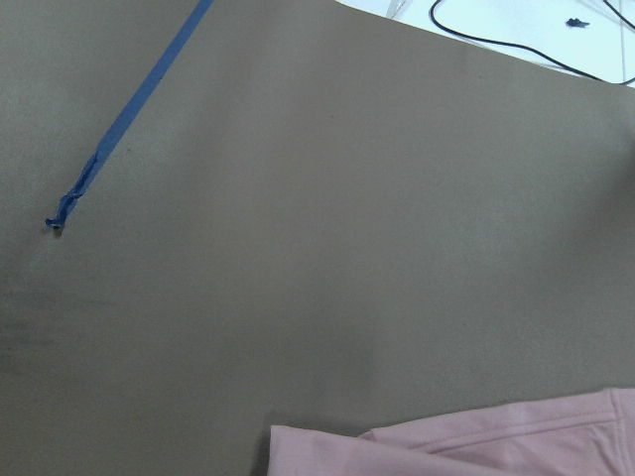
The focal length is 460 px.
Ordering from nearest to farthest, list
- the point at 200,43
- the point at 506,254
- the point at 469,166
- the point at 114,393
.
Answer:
the point at 114,393 → the point at 506,254 → the point at 469,166 → the point at 200,43

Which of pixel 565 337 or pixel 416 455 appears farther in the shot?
pixel 565 337

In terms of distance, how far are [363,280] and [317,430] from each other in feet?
0.273

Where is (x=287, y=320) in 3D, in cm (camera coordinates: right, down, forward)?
(-1.6, 4.2, 24.3)

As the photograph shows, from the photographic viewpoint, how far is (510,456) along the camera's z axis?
223 mm

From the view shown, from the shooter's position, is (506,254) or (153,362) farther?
(506,254)

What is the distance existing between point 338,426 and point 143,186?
0.172 metres

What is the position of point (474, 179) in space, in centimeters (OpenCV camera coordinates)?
(10.3, -4.0, 30.2)

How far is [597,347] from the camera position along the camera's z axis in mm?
257

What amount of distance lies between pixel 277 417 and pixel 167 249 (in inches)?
4.23

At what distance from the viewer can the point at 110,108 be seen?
295 millimetres

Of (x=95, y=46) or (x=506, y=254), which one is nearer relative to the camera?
(x=506, y=254)

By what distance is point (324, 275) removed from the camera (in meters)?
0.258

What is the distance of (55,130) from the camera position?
0.282 m

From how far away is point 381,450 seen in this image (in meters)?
0.218

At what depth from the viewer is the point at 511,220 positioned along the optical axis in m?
0.290

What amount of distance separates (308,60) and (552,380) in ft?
0.854

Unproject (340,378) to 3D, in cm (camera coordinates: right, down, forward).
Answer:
(1.1, 6.9, 23.3)

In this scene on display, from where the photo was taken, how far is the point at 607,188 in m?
0.312

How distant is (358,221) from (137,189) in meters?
0.131

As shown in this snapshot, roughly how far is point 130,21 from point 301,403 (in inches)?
11.47

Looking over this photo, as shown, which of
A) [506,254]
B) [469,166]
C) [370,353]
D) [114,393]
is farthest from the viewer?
[469,166]

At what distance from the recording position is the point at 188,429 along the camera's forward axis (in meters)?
0.213
